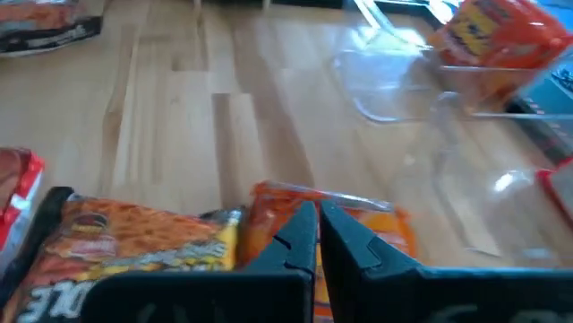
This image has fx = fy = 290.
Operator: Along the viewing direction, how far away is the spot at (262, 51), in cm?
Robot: Approx. 39.5 cm
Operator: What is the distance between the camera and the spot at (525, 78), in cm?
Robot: Approx. 35.8 cm
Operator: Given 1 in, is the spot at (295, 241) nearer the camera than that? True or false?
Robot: False
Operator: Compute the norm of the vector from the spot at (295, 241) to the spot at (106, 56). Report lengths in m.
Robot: Approx. 0.365 m
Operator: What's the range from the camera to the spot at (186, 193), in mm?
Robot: Approx. 249 mm
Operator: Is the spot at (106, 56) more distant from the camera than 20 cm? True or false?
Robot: True
